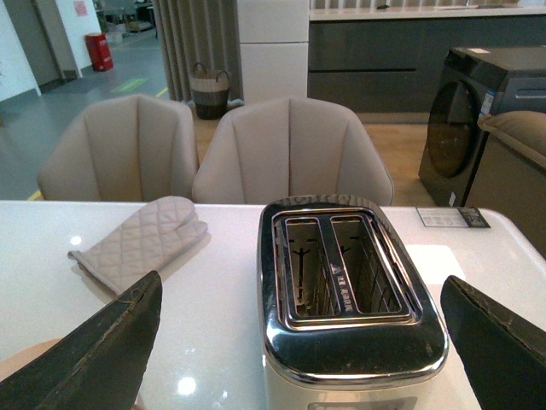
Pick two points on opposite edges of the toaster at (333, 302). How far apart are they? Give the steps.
True size: about 15.3 cm
Edges: (258, 302), (432, 302)
Size in pixels = 432 - 258 = 174 px
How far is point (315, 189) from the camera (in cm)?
93.1
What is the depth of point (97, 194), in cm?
101.8
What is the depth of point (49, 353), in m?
0.067
